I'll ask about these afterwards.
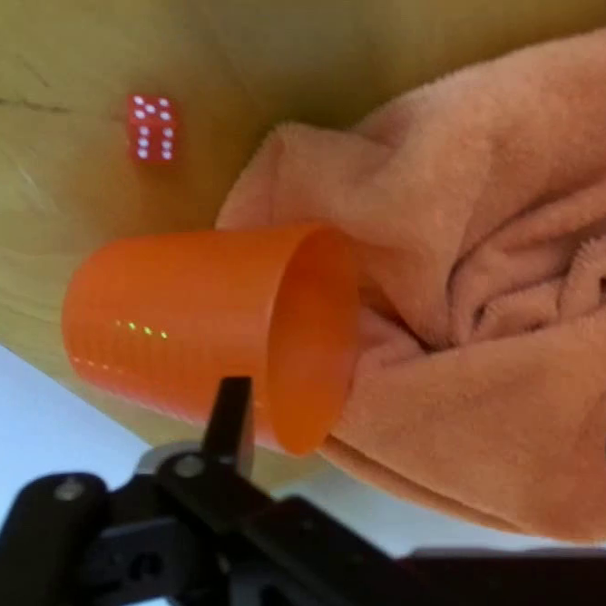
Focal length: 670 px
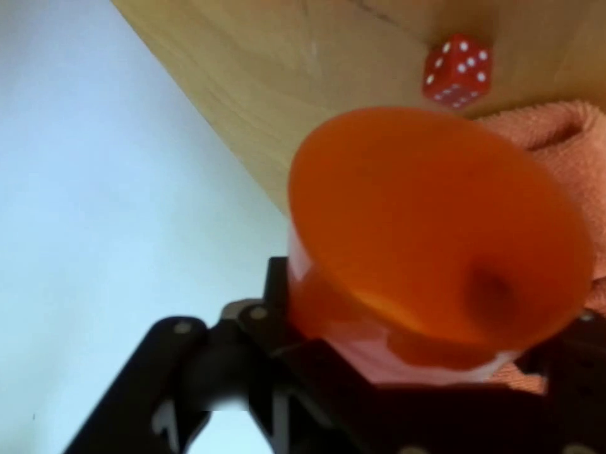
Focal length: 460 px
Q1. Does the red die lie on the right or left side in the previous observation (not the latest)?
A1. left

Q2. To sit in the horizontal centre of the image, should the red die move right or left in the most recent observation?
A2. left

